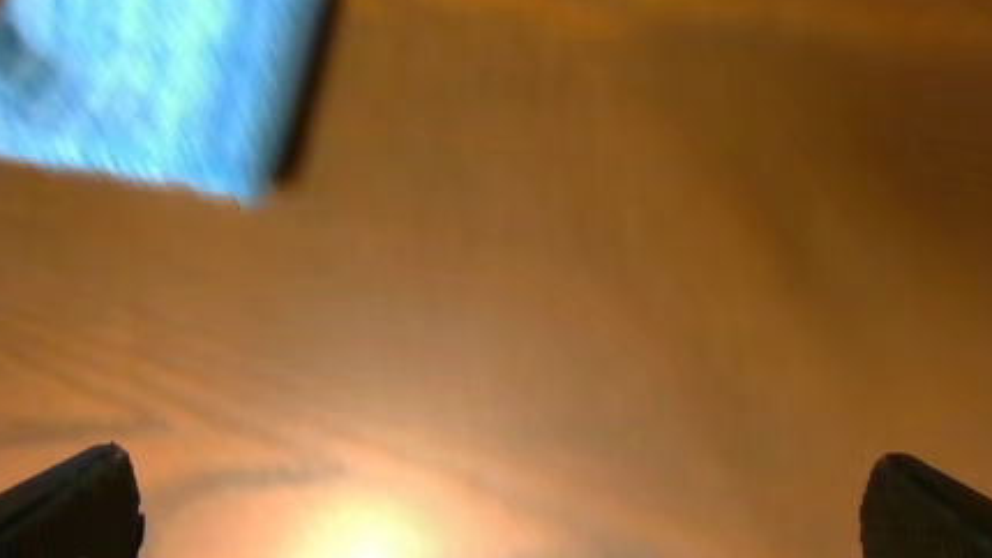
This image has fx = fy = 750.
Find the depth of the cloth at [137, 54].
Around 29.6 cm
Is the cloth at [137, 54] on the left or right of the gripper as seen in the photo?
Left
